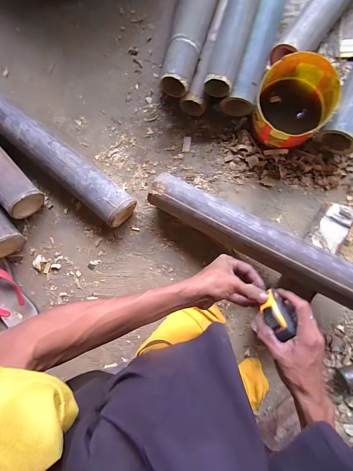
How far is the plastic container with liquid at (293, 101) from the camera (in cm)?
51.6
